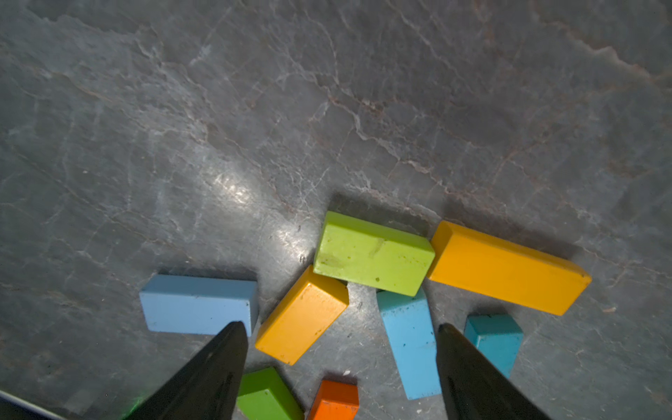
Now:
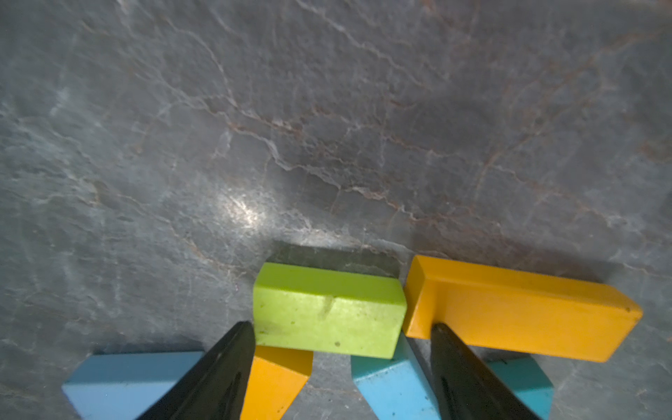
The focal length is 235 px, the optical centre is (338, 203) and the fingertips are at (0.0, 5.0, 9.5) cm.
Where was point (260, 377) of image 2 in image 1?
[309, 302]
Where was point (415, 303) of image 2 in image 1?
[441, 253]
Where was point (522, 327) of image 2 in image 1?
[511, 281]
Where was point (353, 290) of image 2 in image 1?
[398, 237]
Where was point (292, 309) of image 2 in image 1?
[351, 246]
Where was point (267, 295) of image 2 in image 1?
[335, 232]
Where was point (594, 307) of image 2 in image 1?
[561, 271]
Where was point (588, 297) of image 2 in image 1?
[558, 264]
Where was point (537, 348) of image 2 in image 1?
[517, 300]
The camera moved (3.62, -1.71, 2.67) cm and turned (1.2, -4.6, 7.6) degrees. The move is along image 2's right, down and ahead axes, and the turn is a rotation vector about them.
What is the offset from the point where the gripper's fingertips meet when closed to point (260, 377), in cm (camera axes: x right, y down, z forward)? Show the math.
Match in image 1: (309, 302)
Lens distortion: small
With the camera's turn undone = (309, 302) rotated by (-1.2, 4.6, -7.6) degrees = (341, 309)
Shift in x = 341 − 260 = 81 px
Pixels from centre = 341 − 338 = 3 px
Depth = (focal length × move right − pixels from centre × move ahead) / shift = (235 × 3.62 − 3 × 2.67) / 81 = (850.7 − 8.01) / 81 = 842.69 / 81 = 10.4 cm
Right of the camera ≈ -3.5 cm
Down from the camera ≈ 7.2 cm
From the fingertips = (right, down, depth) − fingertips = (-3.5, 7.2, 10.4) − (0.0, 5.0, 9.5) = (-3.5, 2.2, 0.9) cm
Between the fingers? no
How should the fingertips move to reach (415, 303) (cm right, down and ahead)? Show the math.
Match in image 1: (441, 253)
Lens distortion: small
With the camera's turn undone = (441, 253) rotated by (-1.2, 4.6, -7.6) degrees = (471, 244)
Shift in y = 244 − 303 = -59 px
Pixels from centre = 244 − 203 = 41 px
Depth = (focal length × move down − pixels from centre × move ahead) / shift = (235 × (-1.71) − 41 × 2.67) / (-59) = (-401.85 − 109.47) / (-59) = -511.32 / (-59) = 8.7 cm
Right of the camera ≈ 2.8 cm
Down from the camera ≈ 3.4 cm
From the fingertips = (right, down, depth) − fingertips = (2.8, 3.4, 8.7) − (0.0, 5.0, 9.5) = (2.8, -1.6, -0.8) cm
Between the fingers? no
